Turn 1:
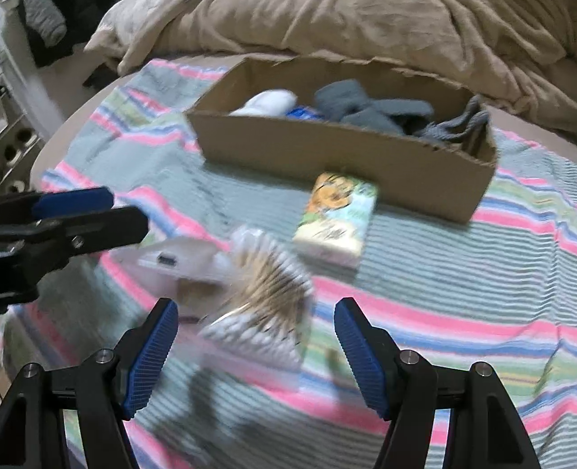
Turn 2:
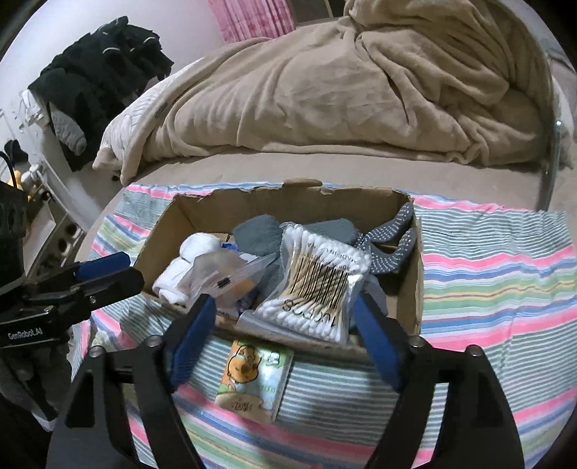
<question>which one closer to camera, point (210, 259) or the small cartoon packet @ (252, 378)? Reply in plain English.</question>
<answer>The nearer to the camera, of point (210, 259) and the small cartoon packet @ (252, 378), is the small cartoon packet @ (252, 378).</answer>
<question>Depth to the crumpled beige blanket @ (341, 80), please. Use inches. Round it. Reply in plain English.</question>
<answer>The distance from the camera to the crumpled beige blanket @ (341, 80) is 12 inches.</answer>
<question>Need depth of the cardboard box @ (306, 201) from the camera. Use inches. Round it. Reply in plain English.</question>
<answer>The camera depth at the cardboard box @ (306, 201) is 8 inches.</answer>
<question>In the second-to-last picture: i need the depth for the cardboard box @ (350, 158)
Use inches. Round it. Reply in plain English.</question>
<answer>The camera depth at the cardboard box @ (350, 158) is 7 inches.</answer>
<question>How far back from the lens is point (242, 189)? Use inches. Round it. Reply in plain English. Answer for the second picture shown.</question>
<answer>The range from the camera to point (242, 189) is 8 inches.</answer>
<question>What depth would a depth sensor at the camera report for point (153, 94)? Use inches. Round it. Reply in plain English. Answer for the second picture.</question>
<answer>Looking through the camera, point (153, 94) is about 19 inches away.</answer>
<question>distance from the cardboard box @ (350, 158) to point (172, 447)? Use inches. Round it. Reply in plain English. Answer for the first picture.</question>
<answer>The estimated distance from point (172, 447) to the cardboard box @ (350, 158) is 9 inches.</answer>
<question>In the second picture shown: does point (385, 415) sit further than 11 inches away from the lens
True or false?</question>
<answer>false</answer>
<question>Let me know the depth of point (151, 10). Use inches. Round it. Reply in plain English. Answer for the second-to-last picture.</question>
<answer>The estimated depth of point (151, 10) from the camera is 17 inches.</answer>
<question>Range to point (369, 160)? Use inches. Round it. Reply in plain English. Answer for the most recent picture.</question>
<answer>Seen from the camera, point (369, 160) lies at a depth of 14 inches.</answer>
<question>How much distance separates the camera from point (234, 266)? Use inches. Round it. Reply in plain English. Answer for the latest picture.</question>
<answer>Point (234, 266) is at a depth of 6 inches.</answer>
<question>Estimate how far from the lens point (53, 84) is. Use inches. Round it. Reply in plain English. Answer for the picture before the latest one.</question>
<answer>Point (53, 84) has a depth from the camera of 39 inches.</answer>
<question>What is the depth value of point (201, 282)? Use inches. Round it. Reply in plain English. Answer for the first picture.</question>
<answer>The camera sees point (201, 282) at a depth of 6 inches.</answer>
